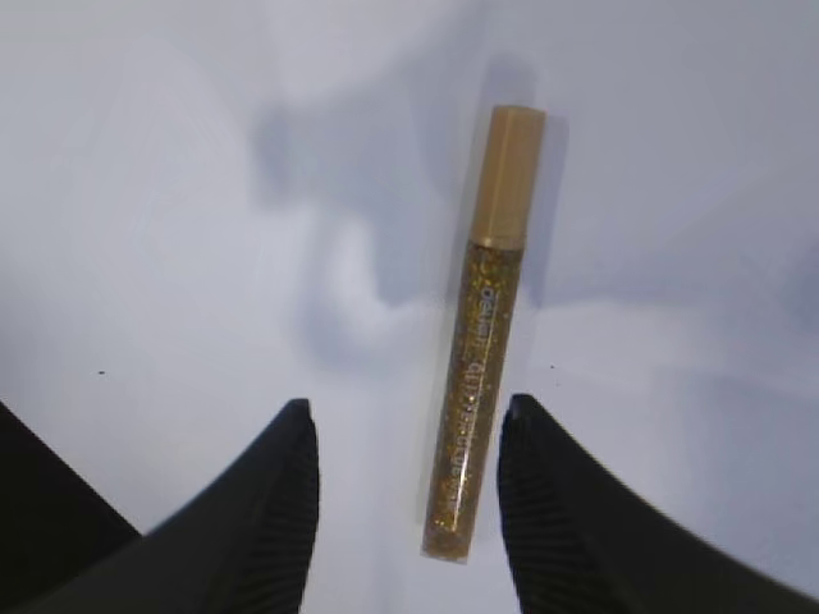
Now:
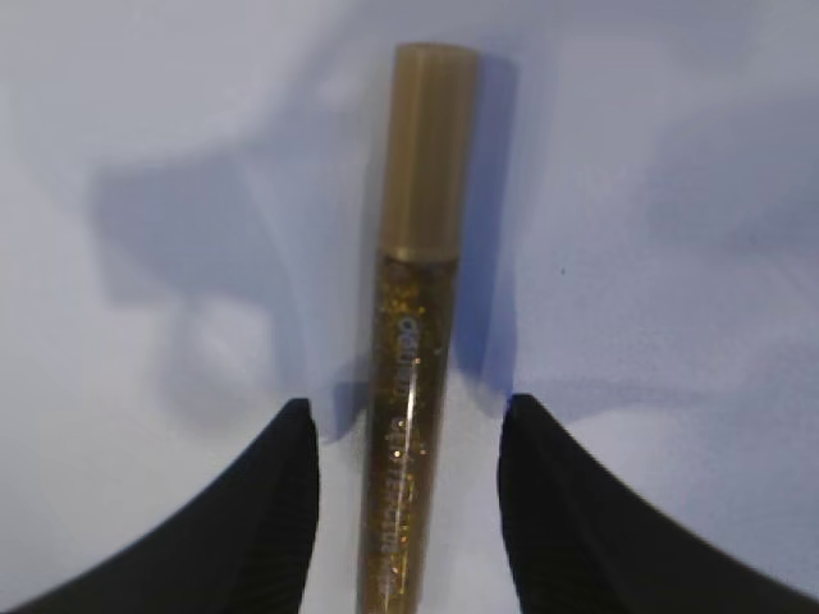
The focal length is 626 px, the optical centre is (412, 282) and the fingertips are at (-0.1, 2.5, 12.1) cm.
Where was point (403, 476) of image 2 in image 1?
[474, 410]
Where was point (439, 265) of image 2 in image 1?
[511, 252]
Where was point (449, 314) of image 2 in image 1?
[515, 288]
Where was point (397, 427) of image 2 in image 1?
[472, 371]
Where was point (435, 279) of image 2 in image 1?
[508, 262]
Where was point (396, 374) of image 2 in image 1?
[476, 330]
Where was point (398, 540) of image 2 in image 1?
[466, 464]
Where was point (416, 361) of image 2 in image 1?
[491, 320]
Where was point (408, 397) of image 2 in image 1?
[483, 347]
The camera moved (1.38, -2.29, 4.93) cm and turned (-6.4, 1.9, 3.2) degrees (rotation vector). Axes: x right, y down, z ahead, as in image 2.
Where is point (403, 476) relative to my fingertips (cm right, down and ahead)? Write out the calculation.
Same point in image 1: (474, 410)
Lens distortion: small
With the camera's turn undone = (474, 410) rotated by (6.4, -1.9, -3.2) degrees = (457, 335)
Parallax in y = 335 - 476 = -141 px
Pixels from centre = 335 - 282 = 53 px
Depth = (focal length * move down - pixels from centre * move ahead) / parallax = (626 * (-2.29) - 53 * 4.93) / (-141) = (-1433.54 - 261.29) / (-141) = -1694.83 / (-141) = 12.0 cm
Right of the camera = (x - centre x) * depth / focal length = (403 - 412) * 12.0 / 626 = -0.2 cm
Down from the camera = (y - centre y) * depth / focal length = (476 - 282) * 12.0 / 626 = 3.7 cm
Offset = (right, down, depth) - fingertips = (-0.2, 3.7, 12.0) - (-0.1, 2.5, 12.1) = (-0.1, 1.2, -0.1) cm
Between the fingers? maybe
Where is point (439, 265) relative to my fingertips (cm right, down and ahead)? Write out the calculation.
Same point in image 1: (511, 252)
Lens distortion: small
With the camera's turn undone = (511, 252) rotated by (6.4, -1.9, -3.2) degrees = (487, 177)
Parallax in y = 177 - 265 = -88 px
Pixels from centre = 177 - 282 = -105 px
Depth = (focal length * move down - pixels from centre * move ahead) / parallax = (626 * (-2.29) - (-105) * 4.93) / (-88) = (-1433.54 - (-517.65)) / (-88) = -915.89 / (-88) = 10.4 cm
Right of the camera = (x - centre x) * depth / focal length = (439 - 412) * 10.4 / 626 = 0.4 cm
Down from the camera = (y - centre y) * depth / focal length = (265 - 282) * 10.4 / 626 = -0.3 cm
Offset = (right, down, depth) - fingertips = (0.4, -0.3, 10.4) - (-0.1, 2.5, 12.1) = (0.5, -2.8, -1.7) cm
Between the fingers? no
